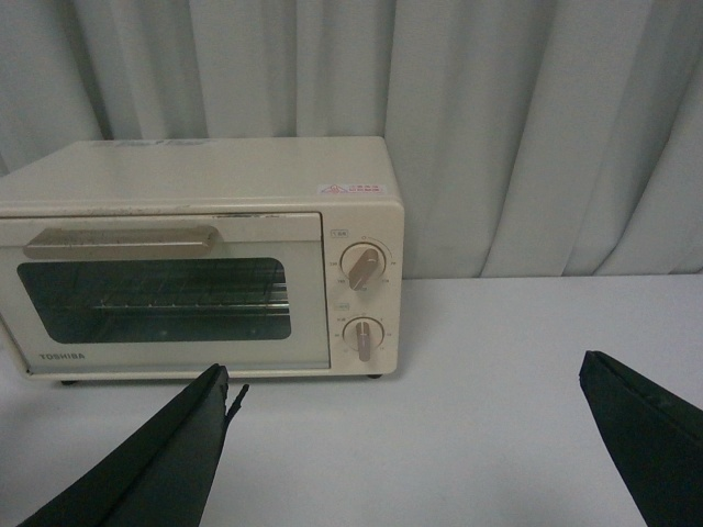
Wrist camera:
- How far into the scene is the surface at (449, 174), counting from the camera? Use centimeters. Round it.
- 53 centimeters
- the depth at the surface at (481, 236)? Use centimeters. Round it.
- 58 centimeters
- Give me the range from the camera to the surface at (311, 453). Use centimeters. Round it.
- 38 centimeters
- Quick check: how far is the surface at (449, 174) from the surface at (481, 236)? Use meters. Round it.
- 0.10 meters
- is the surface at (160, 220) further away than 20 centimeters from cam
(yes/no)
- yes
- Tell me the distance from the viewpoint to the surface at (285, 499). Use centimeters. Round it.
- 35 centimeters
